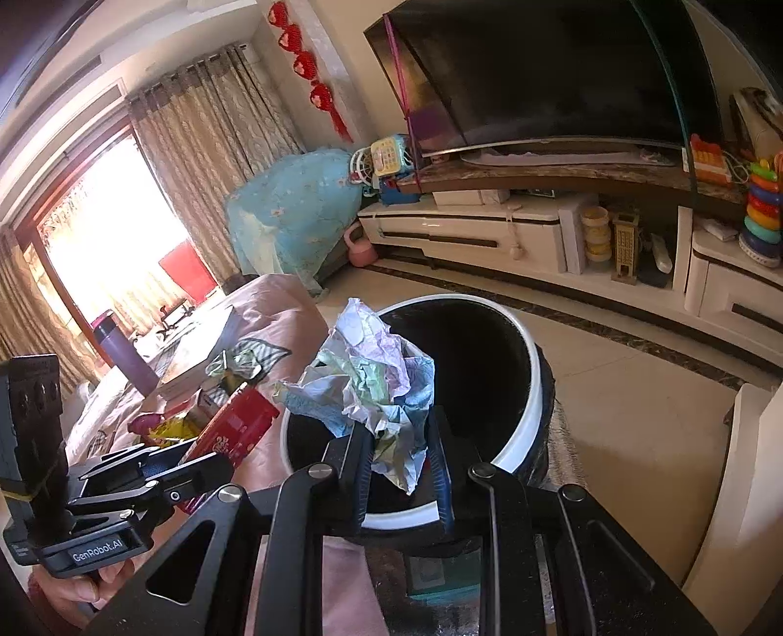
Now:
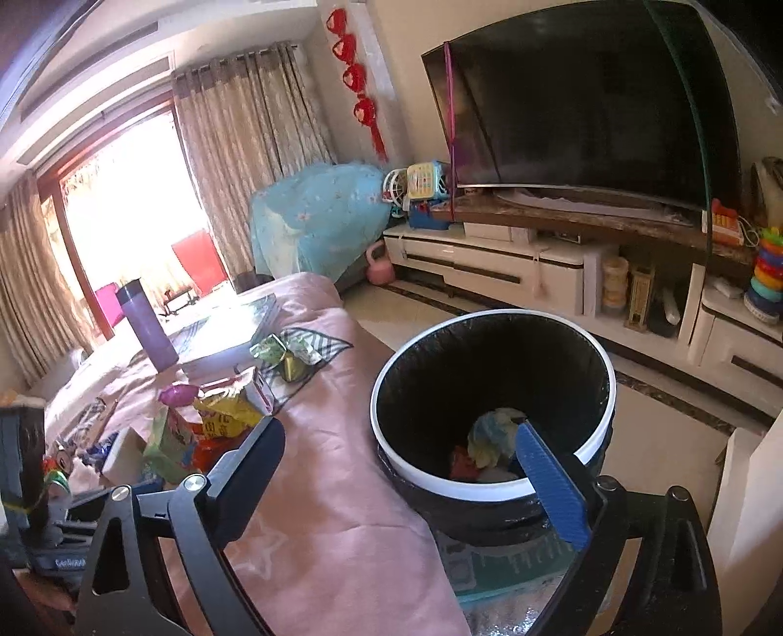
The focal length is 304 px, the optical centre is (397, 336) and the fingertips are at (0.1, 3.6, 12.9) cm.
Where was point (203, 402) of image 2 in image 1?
[155, 431]
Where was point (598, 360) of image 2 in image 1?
[524, 346]
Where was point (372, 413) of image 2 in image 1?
[282, 430]
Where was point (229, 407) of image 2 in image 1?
[176, 433]
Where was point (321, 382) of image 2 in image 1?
[257, 395]
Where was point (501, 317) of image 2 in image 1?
[428, 304]
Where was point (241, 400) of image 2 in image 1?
[185, 425]
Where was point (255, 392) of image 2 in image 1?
[201, 414]
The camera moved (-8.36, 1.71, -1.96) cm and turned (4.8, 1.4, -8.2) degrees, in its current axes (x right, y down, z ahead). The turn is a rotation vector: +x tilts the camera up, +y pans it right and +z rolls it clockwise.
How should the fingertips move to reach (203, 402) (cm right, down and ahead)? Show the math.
Same point in image 1: (155, 431)
Lens distortion: too large to triangulate
Estimated depth ≈ 23.8 cm
Right of the camera ≈ -18.2 cm
Down from the camera ≈ 6.1 cm
Offset = (right, down, depth) - fingertips = (-18.2, 6.1, 23.8) - (0.1, 3.6, 12.9) = (-18.3, 2.5, 10.9) cm
Would the fingertips close on that exact spot? no
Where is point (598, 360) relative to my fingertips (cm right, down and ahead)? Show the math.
Same point in image 1: (524, 346)
Lens distortion: too large to triangulate
Estimated depth ≈ 20.2 cm
Right of the camera ≈ 15.9 cm
Down from the camera ≈ 1.9 cm
Offset = (right, down, depth) - fingertips = (15.9, 1.9, 20.2) - (0.1, 3.6, 12.9) = (15.8, -1.7, 7.3) cm
Would the fingertips close on that exact spot? no
